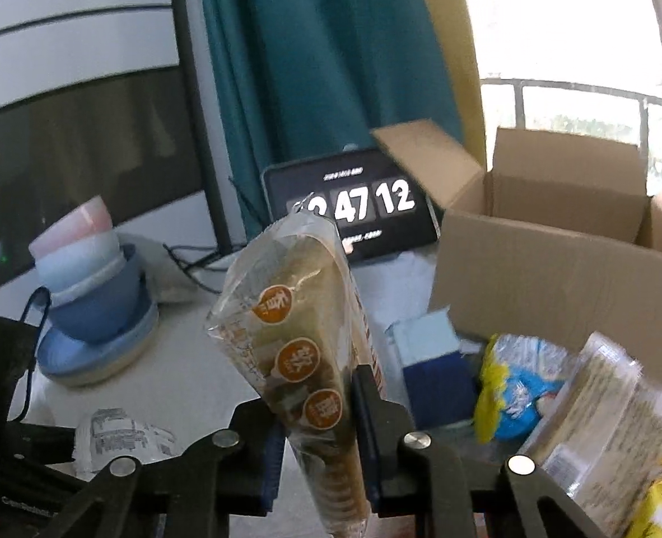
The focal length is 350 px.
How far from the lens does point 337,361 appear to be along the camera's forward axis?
0.091 metres

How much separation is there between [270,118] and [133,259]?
380 millimetres

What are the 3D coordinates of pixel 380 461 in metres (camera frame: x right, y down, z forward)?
(0.012, 0.044, 0.069)

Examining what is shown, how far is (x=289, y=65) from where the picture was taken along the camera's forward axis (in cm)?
51.3

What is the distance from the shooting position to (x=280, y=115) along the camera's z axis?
59.3 centimetres

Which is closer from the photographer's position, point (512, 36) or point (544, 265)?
point (544, 265)

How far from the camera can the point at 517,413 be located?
179mm

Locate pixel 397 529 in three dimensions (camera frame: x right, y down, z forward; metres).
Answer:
(0.043, 0.160, 0.166)

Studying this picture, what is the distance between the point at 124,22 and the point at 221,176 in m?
0.362

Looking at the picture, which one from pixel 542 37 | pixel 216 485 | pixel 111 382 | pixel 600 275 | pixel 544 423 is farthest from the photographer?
pixel 542 37

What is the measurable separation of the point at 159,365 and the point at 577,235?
447 millimetres

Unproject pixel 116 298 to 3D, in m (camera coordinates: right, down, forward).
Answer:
(-0.254, 0.032, 0.350)

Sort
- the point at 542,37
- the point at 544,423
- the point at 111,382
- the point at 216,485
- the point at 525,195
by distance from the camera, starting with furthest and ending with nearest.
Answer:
the point at 542,37, the point at 525,195, the point at 111,382, the point at 544,423, the point at 216,485

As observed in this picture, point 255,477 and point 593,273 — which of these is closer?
point 255,477

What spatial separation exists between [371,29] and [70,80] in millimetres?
462

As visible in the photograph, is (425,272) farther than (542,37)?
No

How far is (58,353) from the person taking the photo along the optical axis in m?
0.343

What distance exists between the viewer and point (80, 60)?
35.0cm

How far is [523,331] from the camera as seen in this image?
26.9cm

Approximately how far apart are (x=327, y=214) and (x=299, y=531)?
0.417 m

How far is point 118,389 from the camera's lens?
0.317m

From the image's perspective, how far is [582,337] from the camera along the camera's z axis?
23.5cm

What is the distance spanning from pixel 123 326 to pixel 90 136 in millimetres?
300
